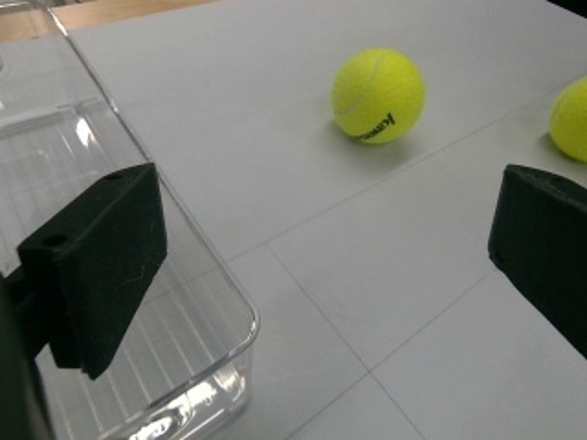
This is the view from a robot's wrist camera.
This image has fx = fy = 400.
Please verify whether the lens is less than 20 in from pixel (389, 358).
yes

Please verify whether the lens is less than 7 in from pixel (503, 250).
yes

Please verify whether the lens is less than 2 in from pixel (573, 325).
no

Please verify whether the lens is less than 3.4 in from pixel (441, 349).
no

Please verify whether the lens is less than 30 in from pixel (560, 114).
yes

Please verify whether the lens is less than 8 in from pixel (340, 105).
no

